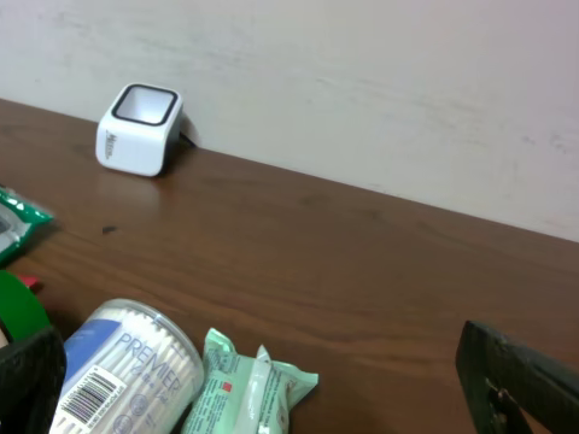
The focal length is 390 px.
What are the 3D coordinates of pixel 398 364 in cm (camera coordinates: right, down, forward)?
(8.9, 12.2, 33.3)

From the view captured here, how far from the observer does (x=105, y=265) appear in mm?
343

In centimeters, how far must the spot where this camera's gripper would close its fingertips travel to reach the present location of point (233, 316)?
24.6

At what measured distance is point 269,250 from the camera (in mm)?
428

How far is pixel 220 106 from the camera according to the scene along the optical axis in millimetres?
590

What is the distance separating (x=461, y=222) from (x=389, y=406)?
1.256 feet

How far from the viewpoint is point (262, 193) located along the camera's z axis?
1.761ft

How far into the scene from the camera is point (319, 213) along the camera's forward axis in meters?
0.52

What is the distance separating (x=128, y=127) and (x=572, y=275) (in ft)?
1.99

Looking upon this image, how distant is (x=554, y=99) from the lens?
0.55 metres

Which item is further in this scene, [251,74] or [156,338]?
[251,74]

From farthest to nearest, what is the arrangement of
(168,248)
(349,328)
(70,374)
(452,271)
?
1. (452,271)
2. (168,248)
3. (349,328)
4. (70,374)

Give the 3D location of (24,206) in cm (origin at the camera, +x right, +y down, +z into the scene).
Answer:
(-25.2, -1.0, 34.9)

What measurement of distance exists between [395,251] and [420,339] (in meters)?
0.14

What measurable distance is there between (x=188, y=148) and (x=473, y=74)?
41.7cm

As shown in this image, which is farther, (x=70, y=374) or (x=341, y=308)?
(x=341, y=308)

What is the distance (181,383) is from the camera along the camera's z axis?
20.5 centimetres

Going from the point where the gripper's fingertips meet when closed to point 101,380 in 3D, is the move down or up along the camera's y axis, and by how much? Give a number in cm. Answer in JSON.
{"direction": "down", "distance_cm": 4.2}

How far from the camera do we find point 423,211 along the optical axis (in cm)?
60.9

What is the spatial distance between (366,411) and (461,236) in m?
0.35

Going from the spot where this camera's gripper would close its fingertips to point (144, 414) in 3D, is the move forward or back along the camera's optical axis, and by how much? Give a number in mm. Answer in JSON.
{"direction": "forward", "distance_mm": 86}

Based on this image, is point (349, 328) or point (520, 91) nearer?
point (349, 328)

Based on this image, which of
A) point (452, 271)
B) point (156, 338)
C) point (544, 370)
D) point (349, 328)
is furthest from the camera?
point (452, 271)

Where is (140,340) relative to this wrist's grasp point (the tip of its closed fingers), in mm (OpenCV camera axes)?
(-69, 30, 104)

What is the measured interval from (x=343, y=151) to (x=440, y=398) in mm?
382

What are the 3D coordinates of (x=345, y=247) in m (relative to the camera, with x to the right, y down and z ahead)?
(0.064, 0.036, 0.468)

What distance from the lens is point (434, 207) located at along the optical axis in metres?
0.63
